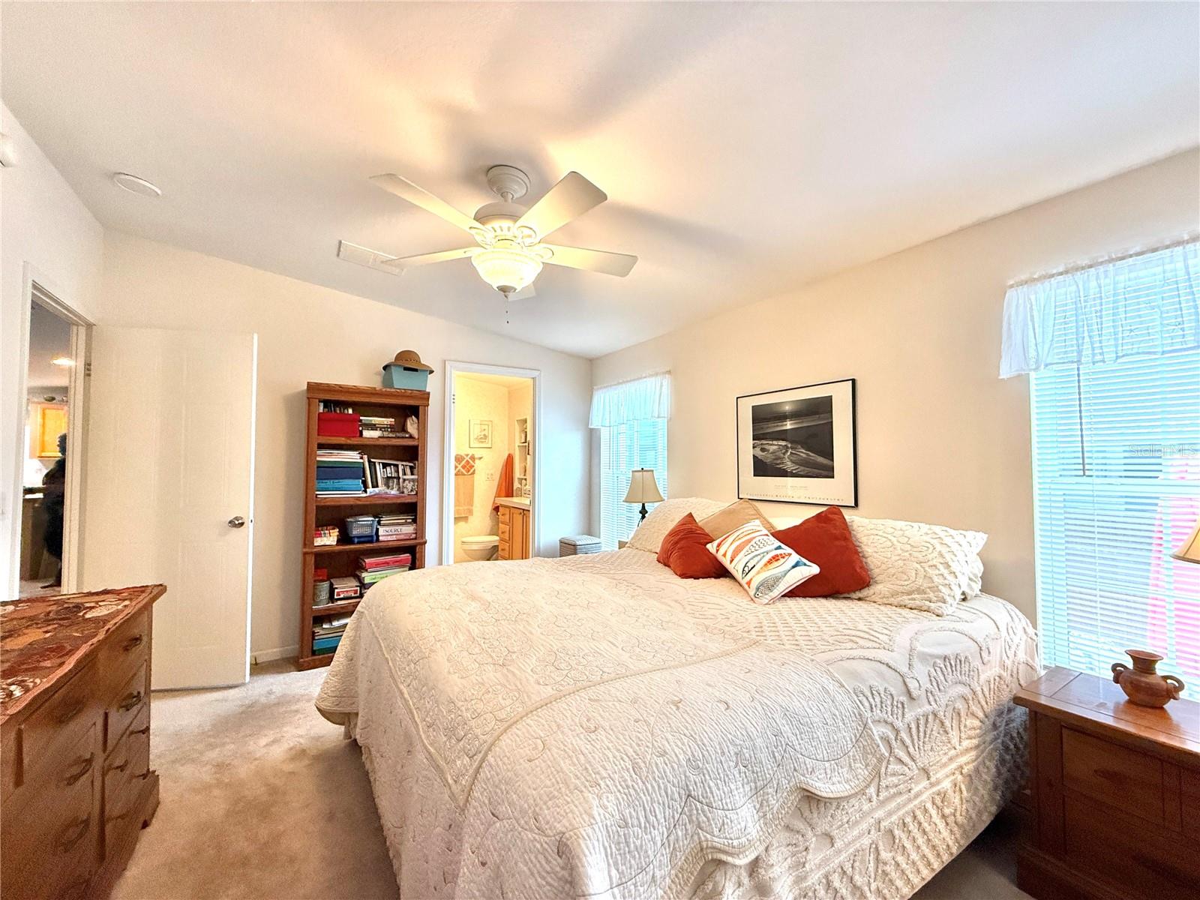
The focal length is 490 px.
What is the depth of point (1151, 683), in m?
1.410
